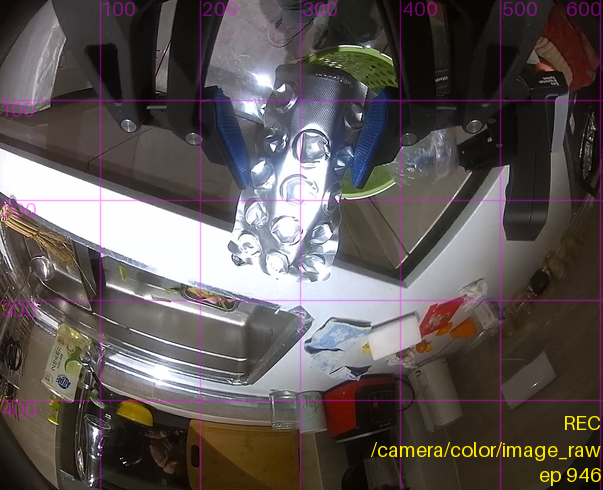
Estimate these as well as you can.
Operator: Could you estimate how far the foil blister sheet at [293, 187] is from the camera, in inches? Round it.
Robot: 4
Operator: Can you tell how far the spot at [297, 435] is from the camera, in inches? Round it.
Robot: 25
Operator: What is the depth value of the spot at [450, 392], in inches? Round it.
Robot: 20
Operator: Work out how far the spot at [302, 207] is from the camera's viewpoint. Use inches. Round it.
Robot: 5
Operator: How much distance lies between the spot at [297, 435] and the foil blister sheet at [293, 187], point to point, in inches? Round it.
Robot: 36
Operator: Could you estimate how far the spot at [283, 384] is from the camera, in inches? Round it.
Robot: 22
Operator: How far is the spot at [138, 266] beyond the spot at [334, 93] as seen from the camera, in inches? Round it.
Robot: 6
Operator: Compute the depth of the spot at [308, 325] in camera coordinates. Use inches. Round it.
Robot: 14
